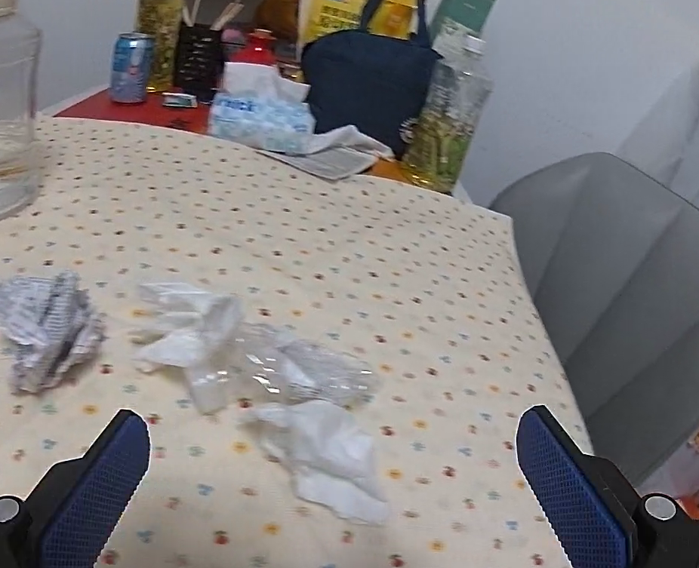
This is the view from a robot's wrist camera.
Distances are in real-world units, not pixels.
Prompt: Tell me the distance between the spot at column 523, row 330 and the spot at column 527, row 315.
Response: 0.033m

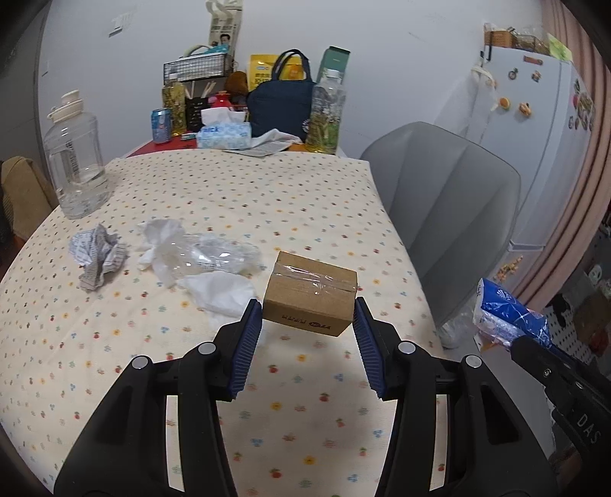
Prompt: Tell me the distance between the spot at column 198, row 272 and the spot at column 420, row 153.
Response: 0.635m

